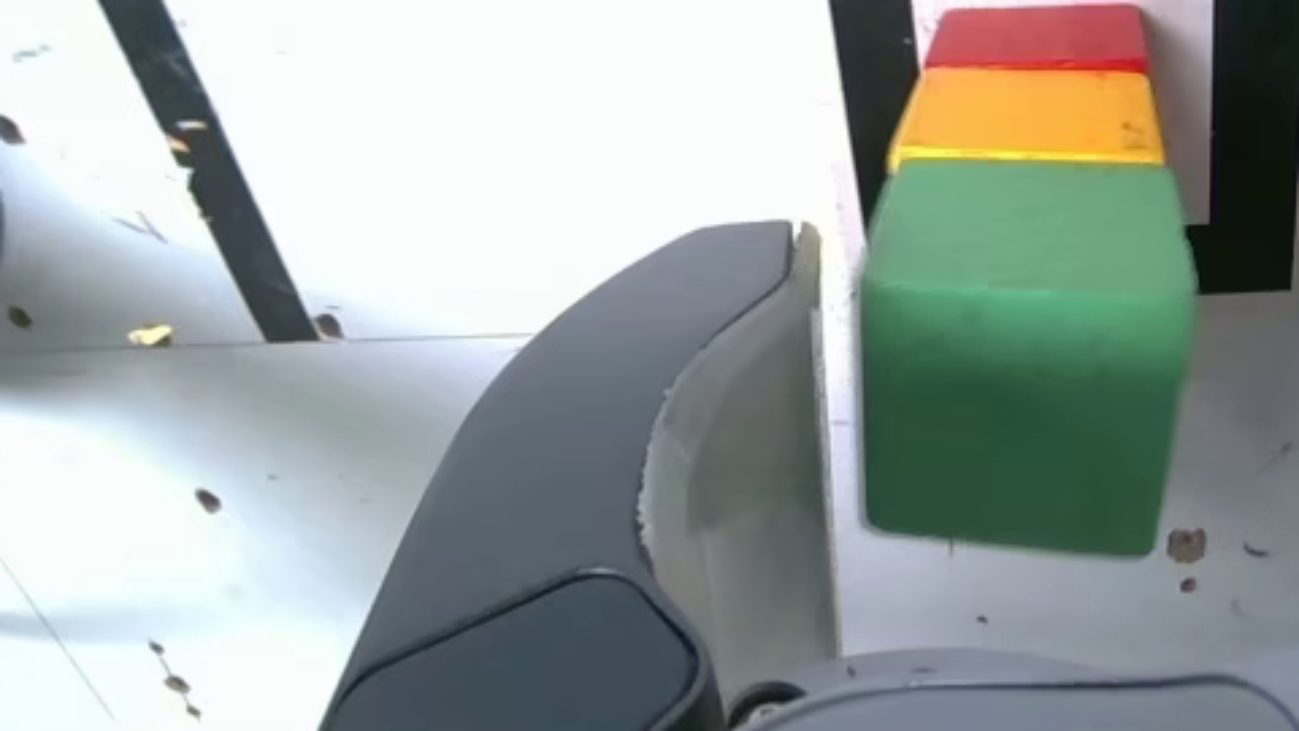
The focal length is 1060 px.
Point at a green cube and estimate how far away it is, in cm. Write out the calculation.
Location: (1027, 285)
Endpoints: (862, 349), (1186, 362)
Size in the image = √((1186 − 862)² + (362 − 349)²) = 324 px
Actual size ≈ 3.7 cm
Distance from the camera = focal length × actual size / size in the image = 1060 × 3.7 / 324 = 12.1 cm
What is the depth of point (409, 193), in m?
0.281
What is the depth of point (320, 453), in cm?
33.9
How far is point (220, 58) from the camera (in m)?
0.272
